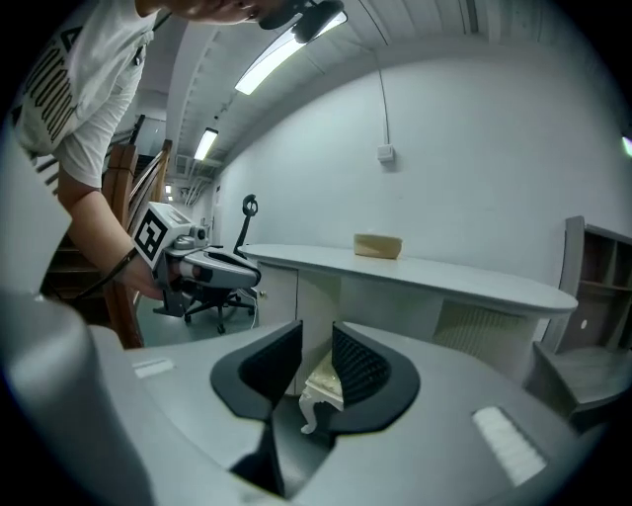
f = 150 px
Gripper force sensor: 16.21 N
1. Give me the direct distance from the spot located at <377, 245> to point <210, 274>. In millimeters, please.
Around 557 millimeters
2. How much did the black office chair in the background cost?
The photo can't show what the chair cost.
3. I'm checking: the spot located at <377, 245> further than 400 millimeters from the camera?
Yes
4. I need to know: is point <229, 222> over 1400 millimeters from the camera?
Yes
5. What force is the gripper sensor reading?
16.21 N
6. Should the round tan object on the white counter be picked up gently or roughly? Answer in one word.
Gently
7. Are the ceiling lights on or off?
They are on.
